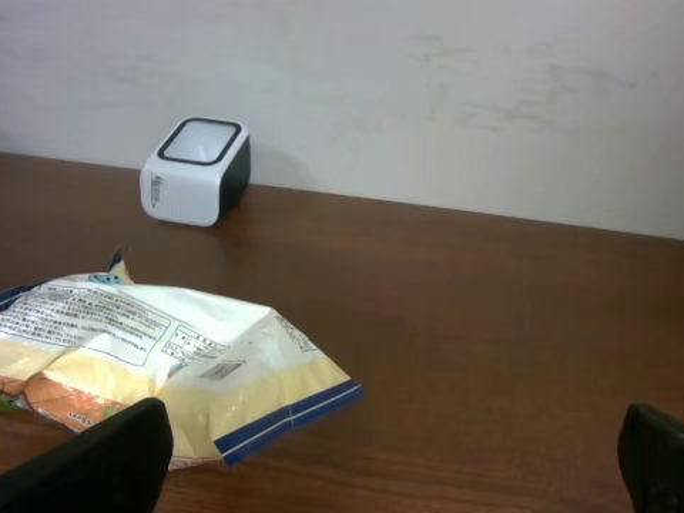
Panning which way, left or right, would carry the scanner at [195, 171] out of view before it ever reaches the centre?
right
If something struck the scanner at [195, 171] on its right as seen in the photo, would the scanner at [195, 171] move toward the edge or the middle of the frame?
the edge
